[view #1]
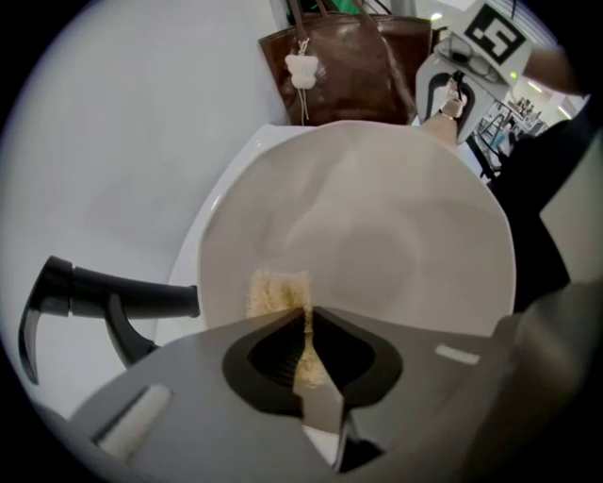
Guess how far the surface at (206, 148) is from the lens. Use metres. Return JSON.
{"answer_m": 0.193}
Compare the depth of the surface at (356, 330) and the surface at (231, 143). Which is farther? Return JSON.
{"answer": "surface at (231, 143)"}
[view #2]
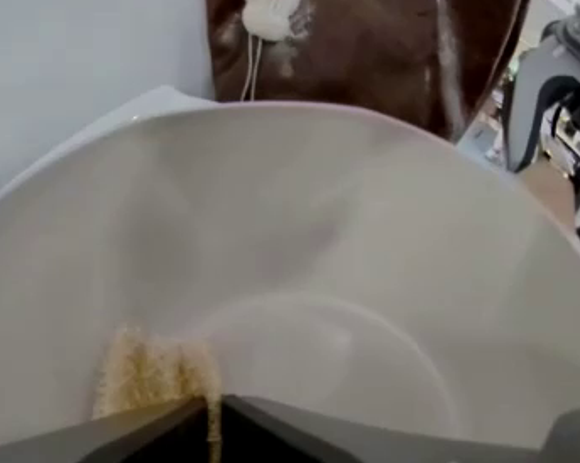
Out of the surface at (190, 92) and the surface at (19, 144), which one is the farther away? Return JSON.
{"answer": "surface at (190, 92)"}
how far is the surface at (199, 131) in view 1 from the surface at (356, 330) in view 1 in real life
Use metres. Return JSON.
{"answer_m": 0.322}
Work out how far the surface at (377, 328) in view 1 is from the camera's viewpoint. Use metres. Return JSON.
{"answer_m": 0.070}
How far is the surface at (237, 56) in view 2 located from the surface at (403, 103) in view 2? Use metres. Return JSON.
{"answer_m": 0.205}
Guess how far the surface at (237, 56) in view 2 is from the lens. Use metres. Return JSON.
{"answer_m": 0.302}
